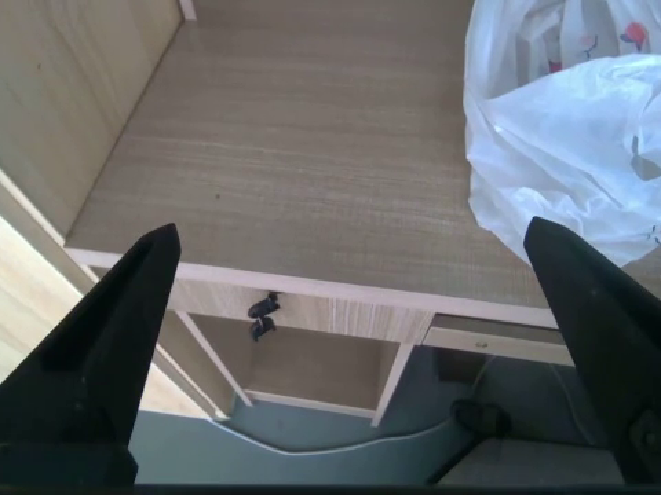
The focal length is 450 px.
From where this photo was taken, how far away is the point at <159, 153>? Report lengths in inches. Looks like 16.4 inches.
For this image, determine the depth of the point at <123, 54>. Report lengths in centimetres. Approximately 41.7 centimetres.
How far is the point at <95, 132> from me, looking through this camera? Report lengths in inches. I'd say 15.4 inches.
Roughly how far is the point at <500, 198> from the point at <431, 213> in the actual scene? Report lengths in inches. That's roughly 2.5 inches.
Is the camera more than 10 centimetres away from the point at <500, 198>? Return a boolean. true
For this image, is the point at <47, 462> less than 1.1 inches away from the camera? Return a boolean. false
